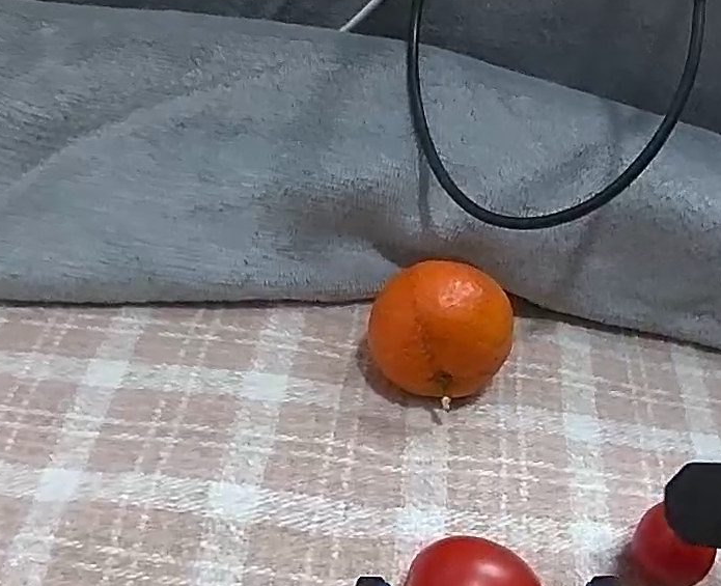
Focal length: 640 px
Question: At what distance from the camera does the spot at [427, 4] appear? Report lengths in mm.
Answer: Roughly 204 mm from the viewpoint.

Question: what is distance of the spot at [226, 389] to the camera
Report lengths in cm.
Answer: 17.7 cm.

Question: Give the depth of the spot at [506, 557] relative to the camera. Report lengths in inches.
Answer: It's 4.9 in away.

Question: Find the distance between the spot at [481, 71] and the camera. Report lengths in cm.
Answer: Roughly 20.0 cm from the viewpoint.

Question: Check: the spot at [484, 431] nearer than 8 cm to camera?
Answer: No

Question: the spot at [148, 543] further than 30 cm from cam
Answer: No

